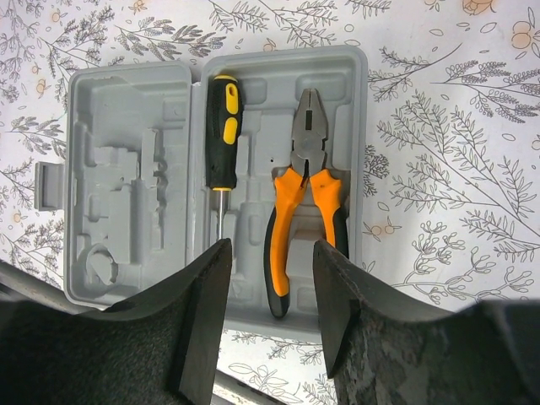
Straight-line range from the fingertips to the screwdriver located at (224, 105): 12.8cm.
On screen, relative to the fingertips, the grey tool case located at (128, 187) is higher.
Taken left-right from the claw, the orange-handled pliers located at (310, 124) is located 2.5cm to the right.
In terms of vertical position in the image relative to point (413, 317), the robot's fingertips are further up.
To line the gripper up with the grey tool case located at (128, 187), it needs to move 11.9cm to the left.
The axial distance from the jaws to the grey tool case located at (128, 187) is 10.4cm.
